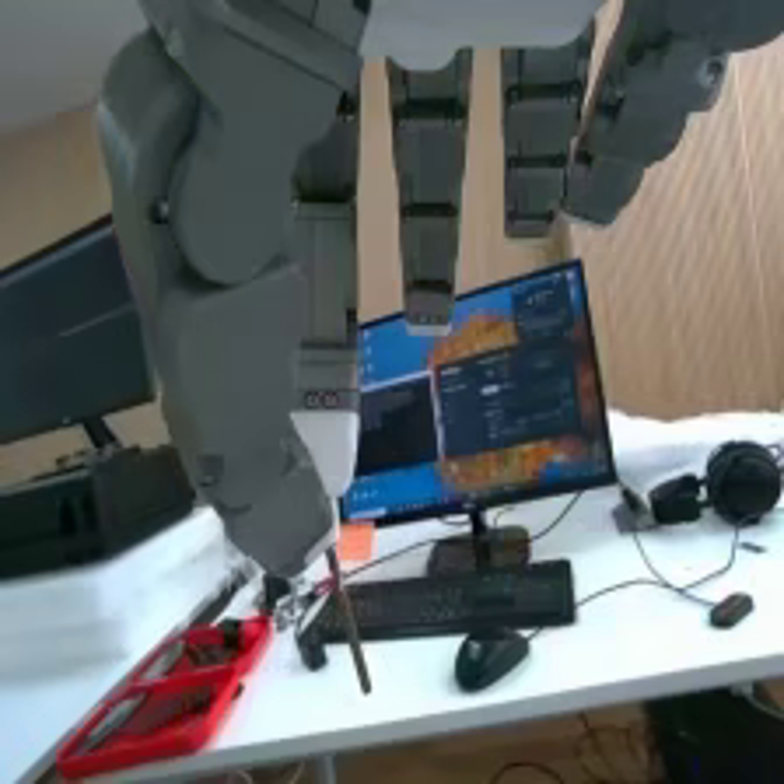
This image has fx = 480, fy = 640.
[request] So how long's the black mouse near (484,656), in inches? Roughly is fine.
[reply] 4
[request] Work out which of the dark monitor near (71,351) and the black mouse near (484,656) is closer to the camera.
[reply] black mouse
[request] What depth would a depth sensor at the camera report for the black keyboard near (533,593), in inches? Roughly is fine.
[reply] 29
